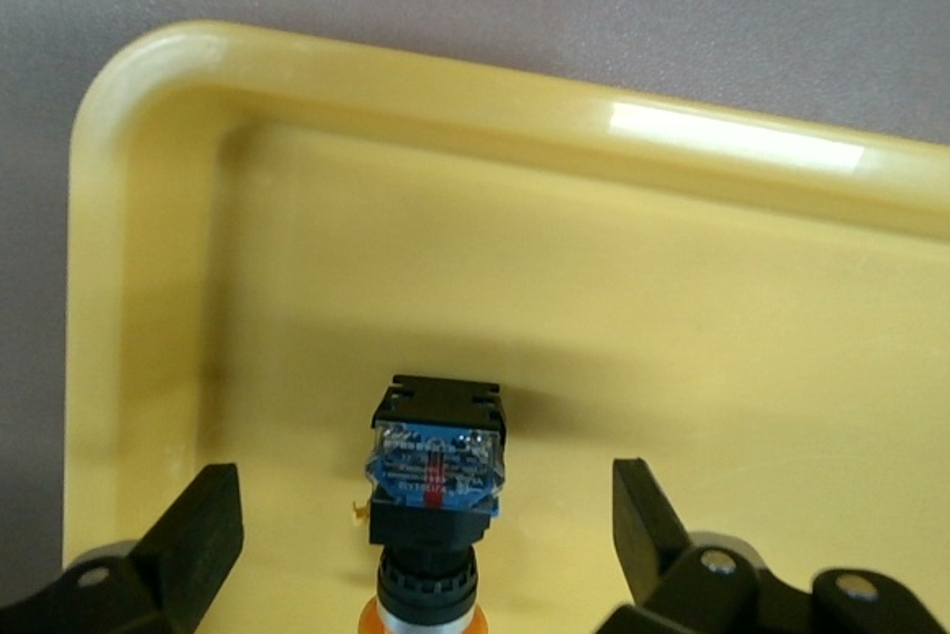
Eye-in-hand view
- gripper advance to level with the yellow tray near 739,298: 20 millimetres
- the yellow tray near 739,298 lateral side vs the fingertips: Right
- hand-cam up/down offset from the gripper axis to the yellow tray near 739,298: Up: 42 millimetres
